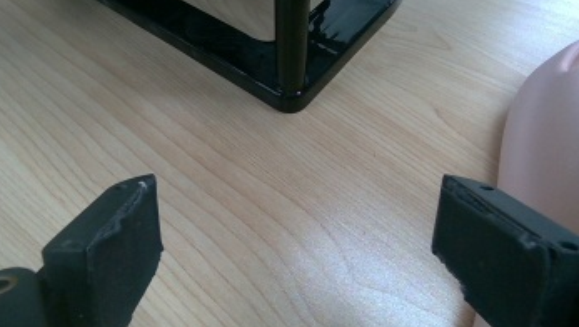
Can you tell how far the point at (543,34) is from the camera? I'd estimate 24.5 cm.
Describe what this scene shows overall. Two dark gripper fingers reach in from the lower corners over a light surface with a wood grain. A glossy black base with an upright post stands at the top, and part of a smooth pink object shows at the right edge.
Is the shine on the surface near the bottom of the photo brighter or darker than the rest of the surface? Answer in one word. Brighter
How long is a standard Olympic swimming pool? 50 metres
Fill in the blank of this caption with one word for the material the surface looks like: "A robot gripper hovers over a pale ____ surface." Wood
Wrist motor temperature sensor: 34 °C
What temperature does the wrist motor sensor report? 34 °C
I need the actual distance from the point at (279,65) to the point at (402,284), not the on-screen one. About 12.2 cm apart.
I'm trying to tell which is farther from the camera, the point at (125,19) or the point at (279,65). The point at (125,19).
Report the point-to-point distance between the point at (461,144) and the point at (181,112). My estimate is 15.9 cm.
